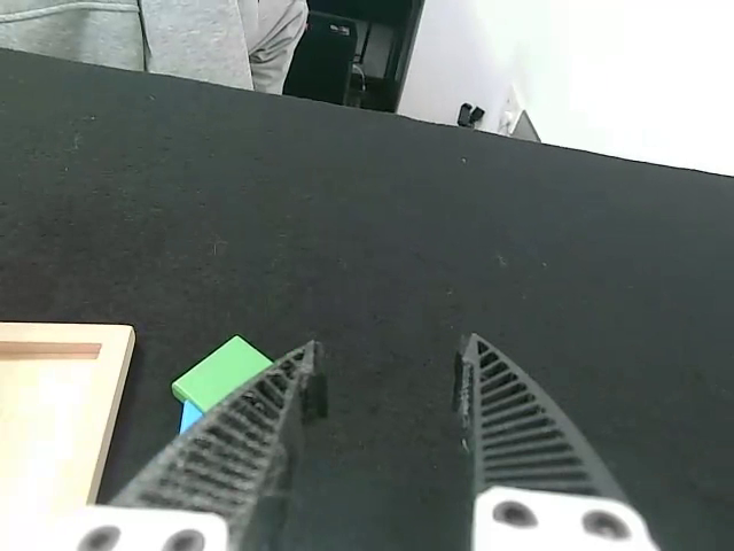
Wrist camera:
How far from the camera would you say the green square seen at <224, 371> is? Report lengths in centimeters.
20.4 cm
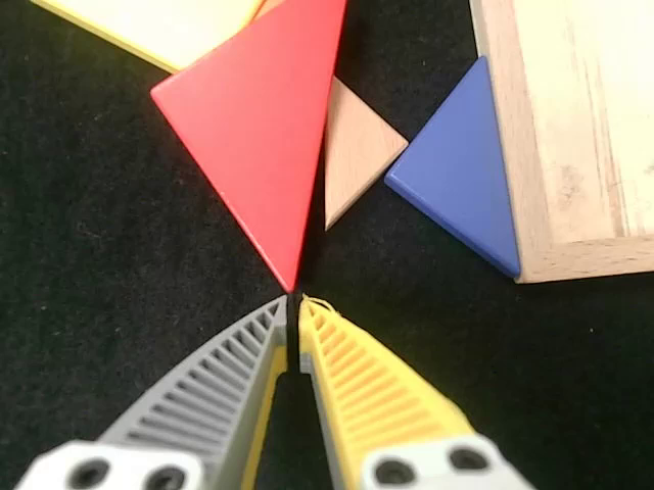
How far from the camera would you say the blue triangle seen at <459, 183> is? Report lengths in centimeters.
13.3 cm
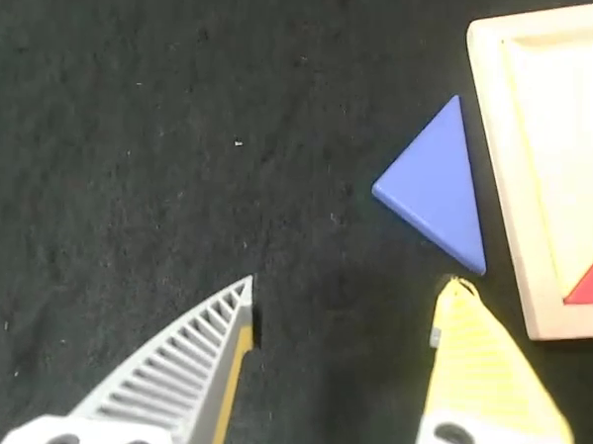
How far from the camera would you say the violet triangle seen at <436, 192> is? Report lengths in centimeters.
15.8 cm
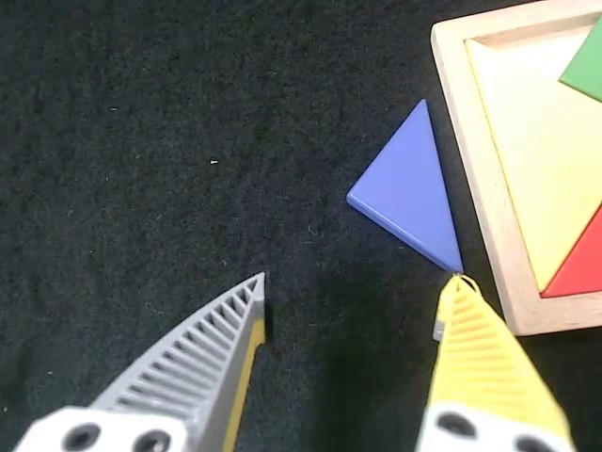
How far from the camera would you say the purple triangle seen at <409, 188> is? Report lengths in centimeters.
15.1 cm
